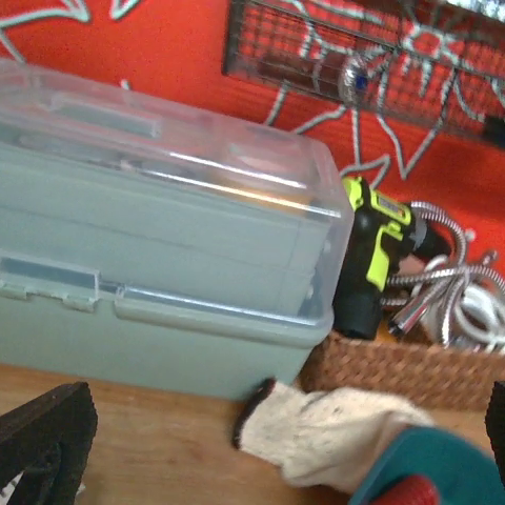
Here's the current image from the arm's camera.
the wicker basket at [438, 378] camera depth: 40.2 cm.
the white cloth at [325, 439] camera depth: 34.6 cm.
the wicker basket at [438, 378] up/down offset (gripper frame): Down by 20.9 cm.
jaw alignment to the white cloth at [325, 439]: Right by 3.0 cm; down by 21.6 cm.
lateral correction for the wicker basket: Right by 14.5 cm.
